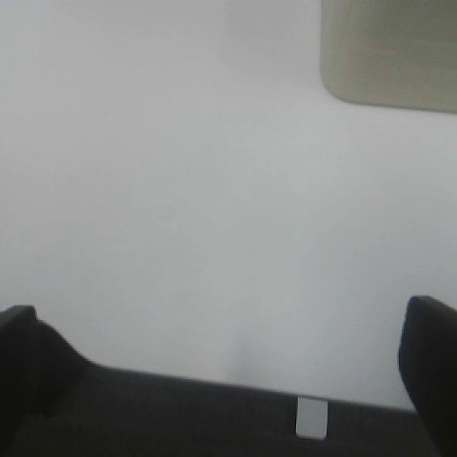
1. I'm about to grab the small white tag at (311, 417). How wide is it, in millimeters?
~19 mm
